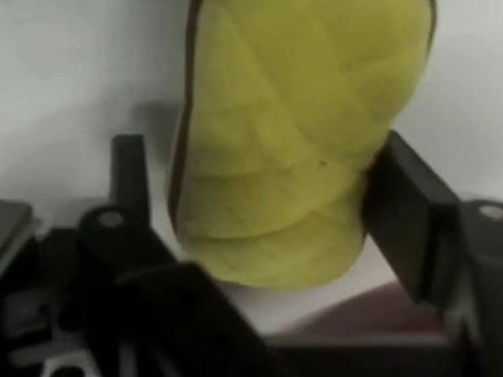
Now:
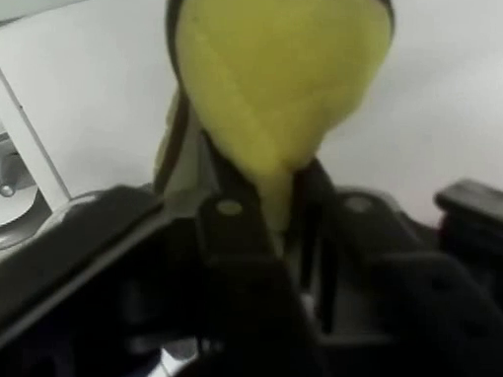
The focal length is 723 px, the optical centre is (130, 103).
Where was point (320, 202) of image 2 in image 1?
on the gripper
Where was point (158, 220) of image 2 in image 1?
on the gripper
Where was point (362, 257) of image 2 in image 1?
on the gripper
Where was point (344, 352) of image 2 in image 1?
on the gripper
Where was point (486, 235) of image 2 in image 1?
on the gripper
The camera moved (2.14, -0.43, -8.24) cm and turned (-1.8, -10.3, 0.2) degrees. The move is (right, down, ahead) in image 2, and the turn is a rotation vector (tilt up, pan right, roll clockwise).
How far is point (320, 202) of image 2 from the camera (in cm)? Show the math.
Match in image 1: it moves with the camera, so can't triangulate
Estimated depth: about 13.0 cm
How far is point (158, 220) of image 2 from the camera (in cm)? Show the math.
Match in image 1: it moves with the camera, so can't triangulate
Estimated depth: about 12.2 cm
